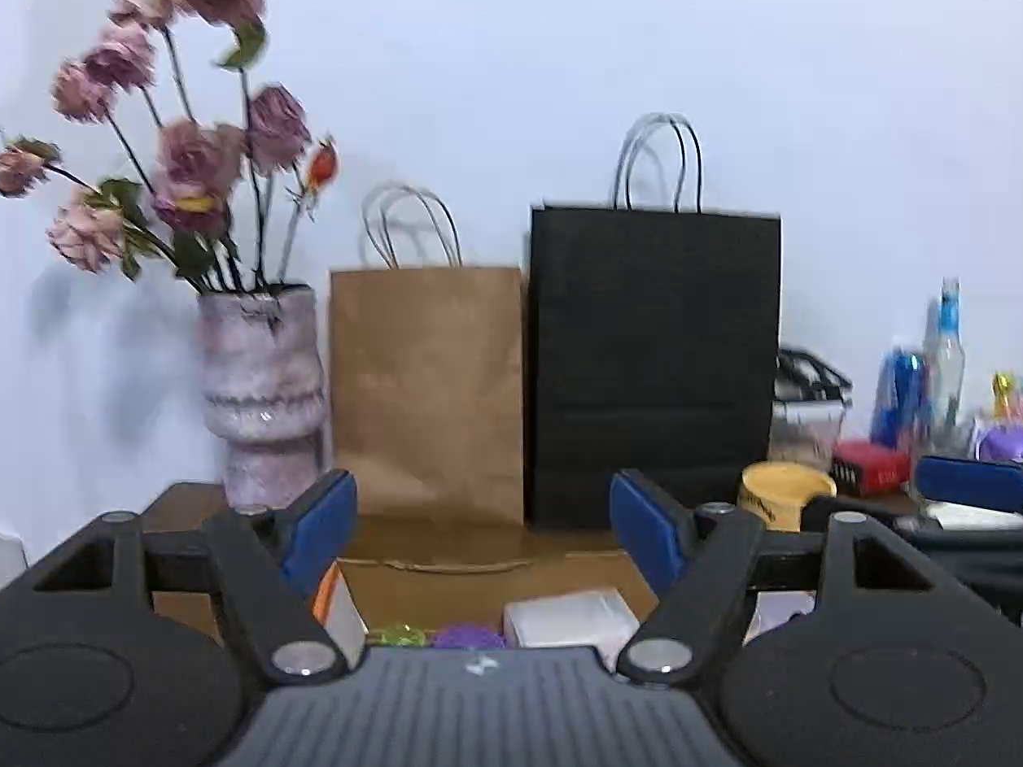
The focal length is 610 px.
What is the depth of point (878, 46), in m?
0.63
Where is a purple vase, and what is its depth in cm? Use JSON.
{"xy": [264, 377], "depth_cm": 56.0}
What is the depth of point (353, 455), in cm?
64.2
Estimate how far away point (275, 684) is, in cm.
5.5
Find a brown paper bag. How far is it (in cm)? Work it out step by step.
Position in the image: (426, 348)
Endpoints: (426, 191), (426, 517)
Apparent span = 517 − 191 = 326 px
True span ≈ 35.2 cm
Depth = focal length × true span / apparent span = 610 × 35.2 / 326 = 65.9 cm
